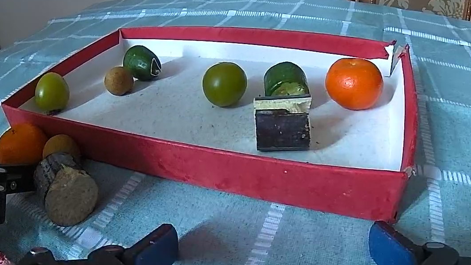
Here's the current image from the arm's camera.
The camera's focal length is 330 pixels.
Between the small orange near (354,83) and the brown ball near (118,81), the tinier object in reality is the brown ball.
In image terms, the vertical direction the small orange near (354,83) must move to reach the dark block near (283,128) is down.
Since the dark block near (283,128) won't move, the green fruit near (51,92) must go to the right in the image to meet it.
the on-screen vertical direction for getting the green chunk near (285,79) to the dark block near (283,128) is down
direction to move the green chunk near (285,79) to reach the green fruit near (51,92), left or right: left
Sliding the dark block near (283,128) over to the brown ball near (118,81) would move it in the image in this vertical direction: up.
